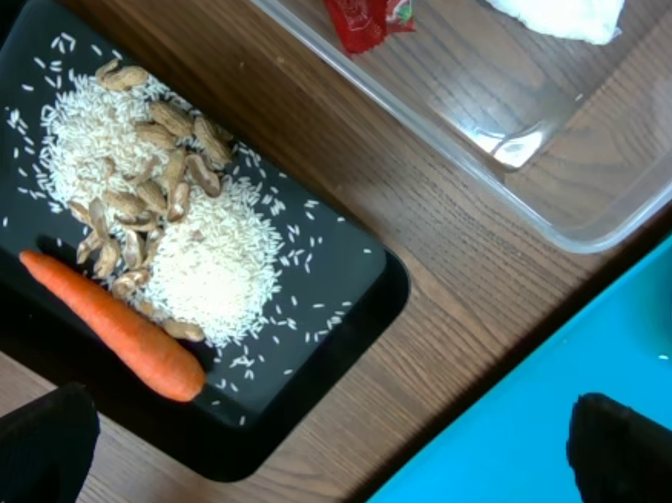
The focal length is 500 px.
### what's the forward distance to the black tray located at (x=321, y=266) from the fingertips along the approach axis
19.3 cm

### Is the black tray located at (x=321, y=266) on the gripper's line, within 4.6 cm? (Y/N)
N

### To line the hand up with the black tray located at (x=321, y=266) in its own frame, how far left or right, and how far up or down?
0.8 cm left; 7.8 cm down

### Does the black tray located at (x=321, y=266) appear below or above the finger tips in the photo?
above

